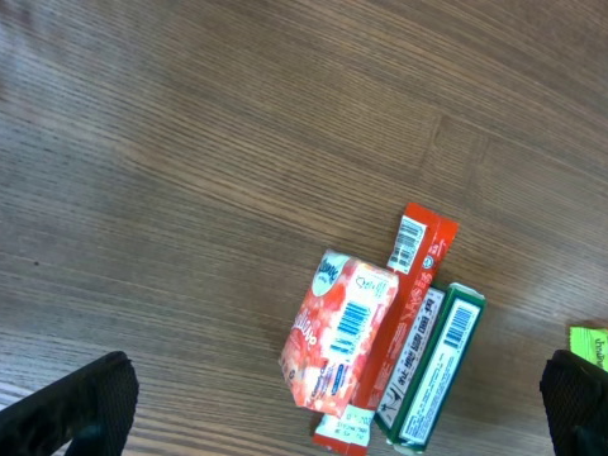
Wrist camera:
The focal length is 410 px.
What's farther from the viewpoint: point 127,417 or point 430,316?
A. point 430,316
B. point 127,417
A
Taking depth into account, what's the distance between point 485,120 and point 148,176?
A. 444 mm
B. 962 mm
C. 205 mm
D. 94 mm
C
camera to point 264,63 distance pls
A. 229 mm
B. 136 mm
A
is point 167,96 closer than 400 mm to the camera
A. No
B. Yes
B
